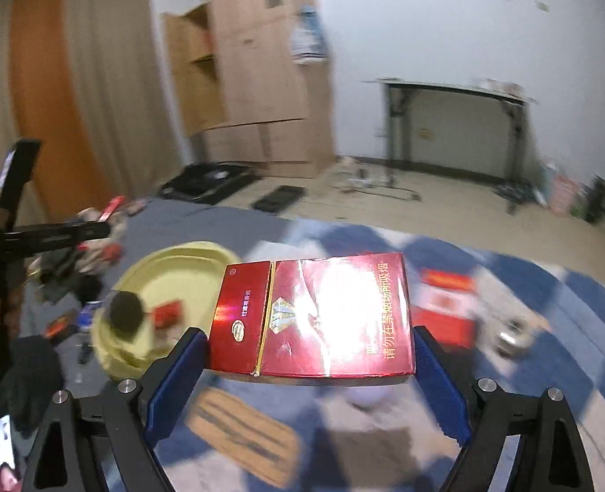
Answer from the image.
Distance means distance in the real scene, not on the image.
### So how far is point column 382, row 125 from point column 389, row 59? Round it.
approx. 2 ft

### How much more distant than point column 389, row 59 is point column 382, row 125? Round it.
approx. 1 ft

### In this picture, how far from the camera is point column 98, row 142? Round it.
approx. 5 ft

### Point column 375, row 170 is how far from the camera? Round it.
approx. 6 ft

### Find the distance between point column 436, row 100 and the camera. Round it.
approx. 5 ft

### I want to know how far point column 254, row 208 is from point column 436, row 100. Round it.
approx. 5 ft

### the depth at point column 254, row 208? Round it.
approx. 5 ft

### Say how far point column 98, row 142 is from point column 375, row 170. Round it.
approx. 7 ft

